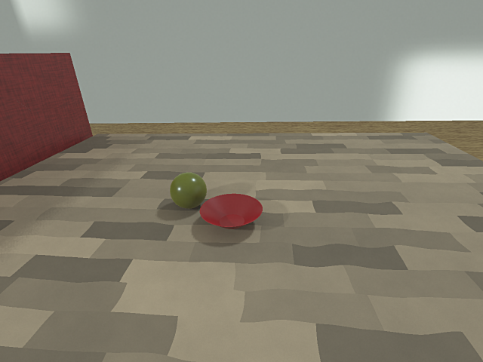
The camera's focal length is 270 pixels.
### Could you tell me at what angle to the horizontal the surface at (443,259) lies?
about 0 degrees

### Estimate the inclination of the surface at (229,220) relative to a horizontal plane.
about 0 degrees

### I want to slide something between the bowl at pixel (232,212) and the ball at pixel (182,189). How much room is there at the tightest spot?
about 0.5 inches

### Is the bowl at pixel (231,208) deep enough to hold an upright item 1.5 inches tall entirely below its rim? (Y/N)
N

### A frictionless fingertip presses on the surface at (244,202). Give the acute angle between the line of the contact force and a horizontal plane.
about 50 degrees

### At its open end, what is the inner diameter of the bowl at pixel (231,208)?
about 3.4 inches

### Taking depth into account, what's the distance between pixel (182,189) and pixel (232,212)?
about 3.2 inches

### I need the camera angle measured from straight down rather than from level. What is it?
about 64 degrees

